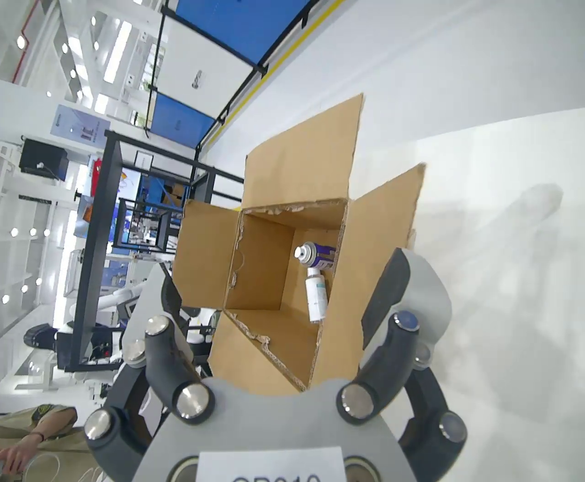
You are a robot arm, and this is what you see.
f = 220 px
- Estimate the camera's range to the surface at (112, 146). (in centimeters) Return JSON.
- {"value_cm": 65.6}
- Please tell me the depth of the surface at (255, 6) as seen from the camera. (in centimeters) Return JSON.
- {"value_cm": 137.5}
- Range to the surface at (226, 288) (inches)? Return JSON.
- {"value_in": 19.3}
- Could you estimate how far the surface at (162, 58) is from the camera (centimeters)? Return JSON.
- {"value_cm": 199.2}
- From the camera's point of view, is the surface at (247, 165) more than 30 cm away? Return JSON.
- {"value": true}
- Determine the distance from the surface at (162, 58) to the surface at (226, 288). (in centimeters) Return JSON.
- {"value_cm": 264.1}
